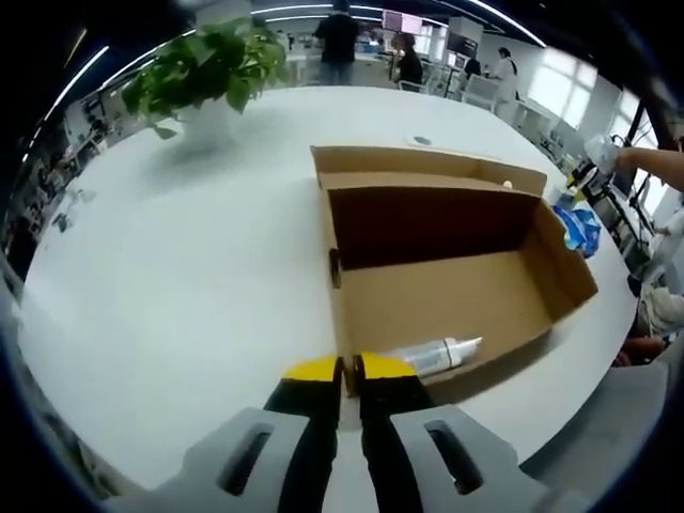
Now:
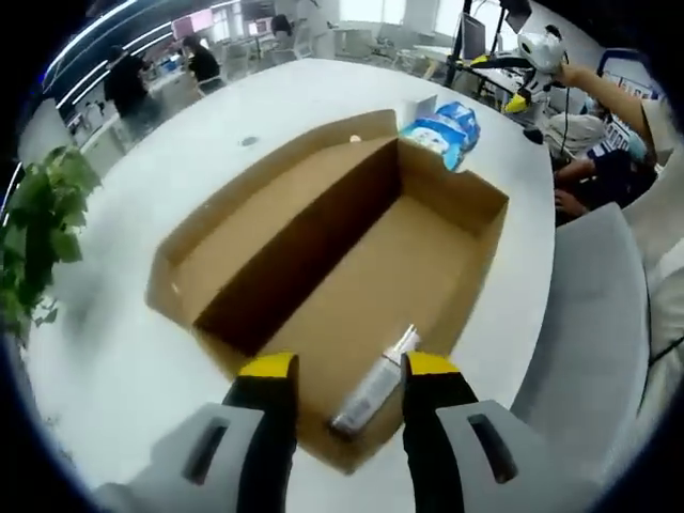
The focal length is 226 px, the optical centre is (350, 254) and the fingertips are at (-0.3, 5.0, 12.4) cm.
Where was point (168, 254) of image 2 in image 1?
[319, 158]
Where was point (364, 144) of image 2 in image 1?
[514, 189]
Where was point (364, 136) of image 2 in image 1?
[516, 186]
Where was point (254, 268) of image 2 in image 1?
[386, 198]
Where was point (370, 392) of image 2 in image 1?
[417, 361]
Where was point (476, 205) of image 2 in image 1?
[569, 292]
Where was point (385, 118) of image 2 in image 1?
[537, 179]
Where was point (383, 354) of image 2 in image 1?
[444, 340]
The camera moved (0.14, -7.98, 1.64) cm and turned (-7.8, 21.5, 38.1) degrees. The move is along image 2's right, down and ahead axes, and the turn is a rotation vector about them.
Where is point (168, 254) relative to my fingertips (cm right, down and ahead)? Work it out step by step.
Match in image 1: (319, 158)
Lens distortion: too large to triangulate
Depth by eye ≈ 21.7 cm
Right of the camera ≈ -23.0 cm
Down from the camera ≈ 0.0 cm
From the fingertips = (right, down, depth) - fingertips = (-23.0, 0.0, 21.7) - (-0.3, 5.0, 12.4) = (-22.7, -5.0, 9.3) cm
Between the fingers? no
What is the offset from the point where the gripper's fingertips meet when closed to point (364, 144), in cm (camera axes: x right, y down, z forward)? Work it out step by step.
Match in image 1: (514, 189)
Lens distortion: too large to triangulate
Depth by eye ≈ 26.1 cm
Right of the camera ≈ 1.9 cm
Down from the camera ≈ -13.8 cm
From the fingertips = (right, down, depth) - fingertips = (1.9, -13.8, 26.1) - (-0.3, 5.0, 12.4) = (2.2, -18.8, 13.7) cm
Between the fingers? no
